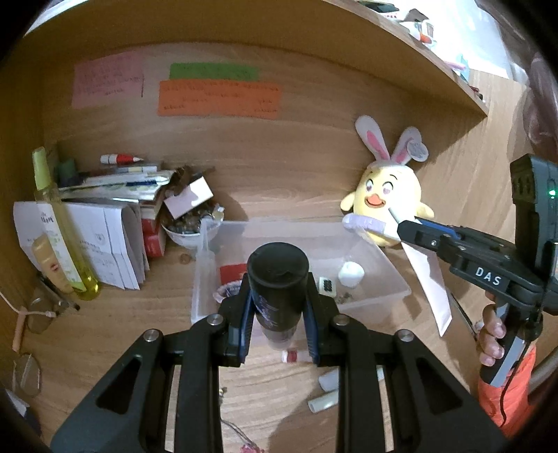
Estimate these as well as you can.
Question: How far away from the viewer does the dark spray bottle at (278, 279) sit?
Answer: 3.1 in

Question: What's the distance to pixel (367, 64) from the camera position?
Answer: 10.3 in

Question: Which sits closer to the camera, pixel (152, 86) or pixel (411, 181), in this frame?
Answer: Pixel (152, 86)

